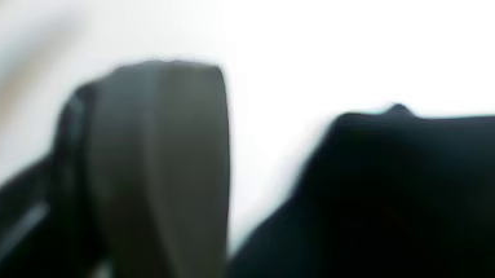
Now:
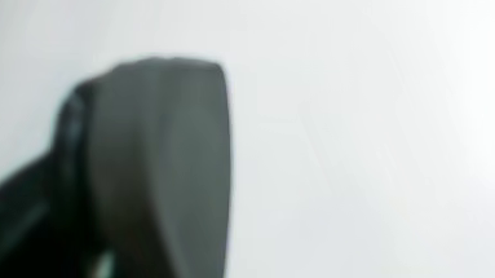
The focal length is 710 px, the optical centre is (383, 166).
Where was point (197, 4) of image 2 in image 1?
out of view
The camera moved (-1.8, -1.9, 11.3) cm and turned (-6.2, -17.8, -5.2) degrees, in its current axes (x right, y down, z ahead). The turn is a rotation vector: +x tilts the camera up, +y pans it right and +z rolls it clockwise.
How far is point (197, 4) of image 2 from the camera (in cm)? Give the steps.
Same point in image 1: out of view, so can't triangulate
Estimated depth ≈ 19.2 cm
